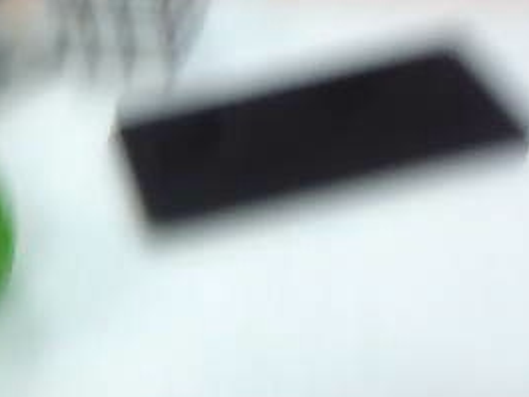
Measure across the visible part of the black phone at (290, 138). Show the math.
Real size ≈ 15.7 cm
Opposite edges: (132, 174), (493, 93)
Size in the image = √((493 - 132)² + (174 - 93)²) = 370 px
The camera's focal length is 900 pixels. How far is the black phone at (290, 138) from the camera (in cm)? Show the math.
Distance from the camera = focal length · real size / size in the image = 900 · 15.7 / 370 = 38.2 cm
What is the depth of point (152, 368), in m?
0.33
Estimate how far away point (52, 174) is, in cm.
40.7
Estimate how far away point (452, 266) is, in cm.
34.1
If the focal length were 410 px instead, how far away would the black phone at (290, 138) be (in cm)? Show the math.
Distance from the camera = focal length · real size / size in the image = 410 · 15.7 / 370 = 17.4 cm
